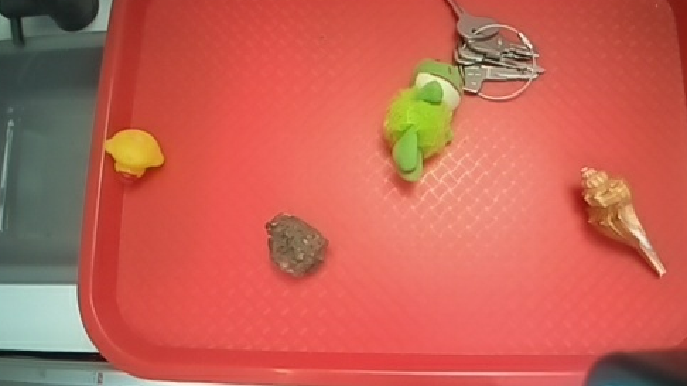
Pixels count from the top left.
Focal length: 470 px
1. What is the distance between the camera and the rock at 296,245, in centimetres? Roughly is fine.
28 centimetres.
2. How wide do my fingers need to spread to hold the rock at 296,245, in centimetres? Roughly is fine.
4 centimetres.
